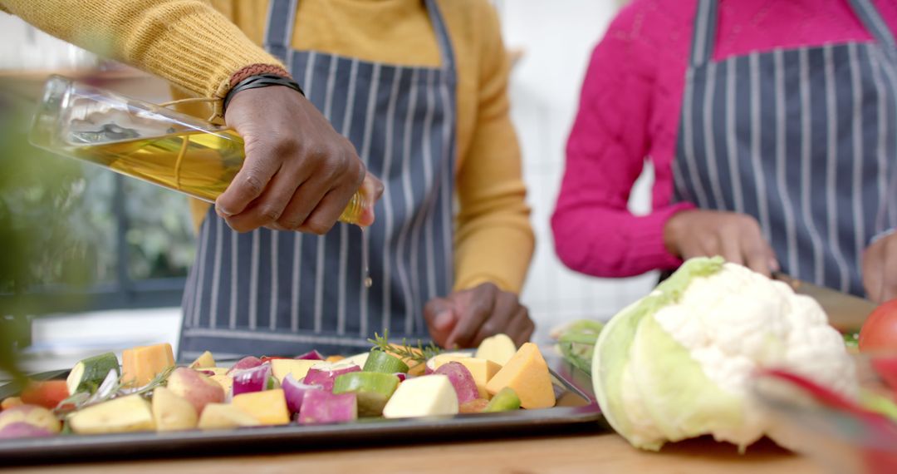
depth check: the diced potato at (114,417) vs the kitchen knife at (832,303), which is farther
kitchen knife
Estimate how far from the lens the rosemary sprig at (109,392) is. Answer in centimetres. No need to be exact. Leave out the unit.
83
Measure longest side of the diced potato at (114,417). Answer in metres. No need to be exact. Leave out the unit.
0.06
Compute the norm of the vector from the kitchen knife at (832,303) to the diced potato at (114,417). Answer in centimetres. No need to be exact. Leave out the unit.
66
